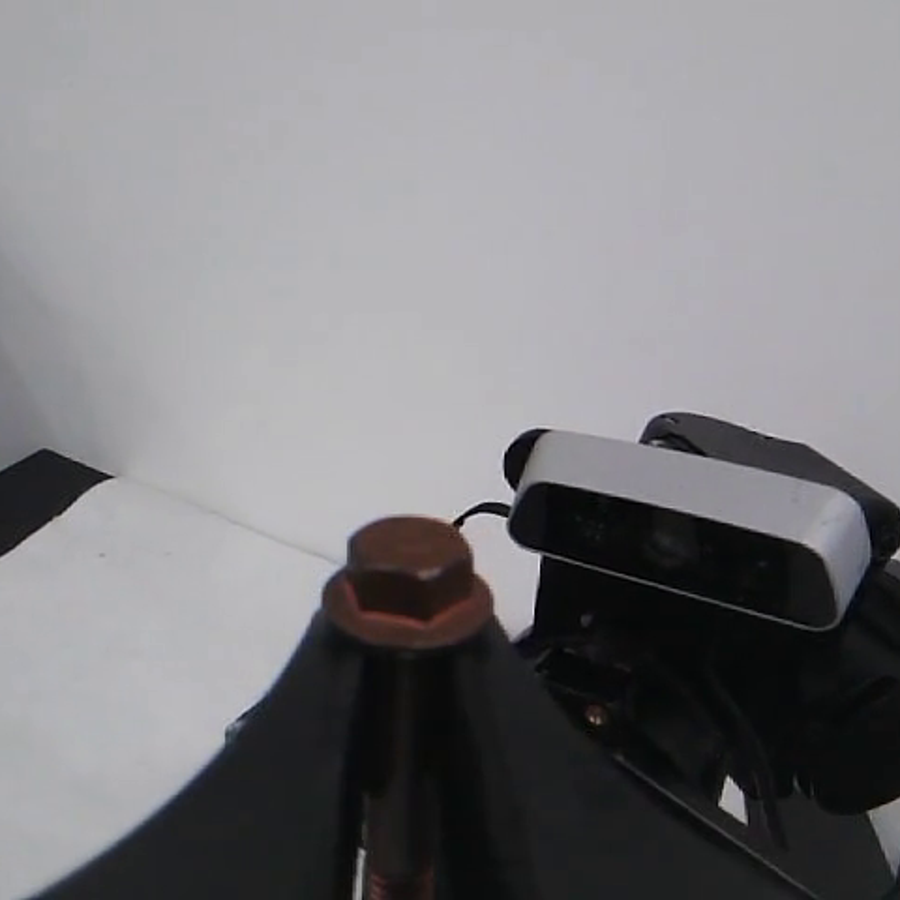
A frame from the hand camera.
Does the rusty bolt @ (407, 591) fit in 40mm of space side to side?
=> yes
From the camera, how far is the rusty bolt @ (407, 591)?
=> Its depth is about 0.096m.
